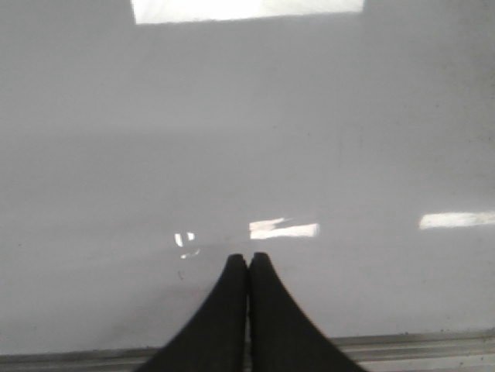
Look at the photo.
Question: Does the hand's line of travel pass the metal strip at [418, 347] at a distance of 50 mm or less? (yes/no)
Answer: No.

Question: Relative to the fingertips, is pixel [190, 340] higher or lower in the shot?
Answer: Lower.

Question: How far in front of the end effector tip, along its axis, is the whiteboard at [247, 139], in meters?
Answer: 0.047 m.

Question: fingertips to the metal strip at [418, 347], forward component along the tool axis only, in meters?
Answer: 0.016 m.

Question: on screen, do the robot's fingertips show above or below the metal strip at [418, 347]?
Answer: Above.

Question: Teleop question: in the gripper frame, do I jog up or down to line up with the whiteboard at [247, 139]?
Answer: Up.

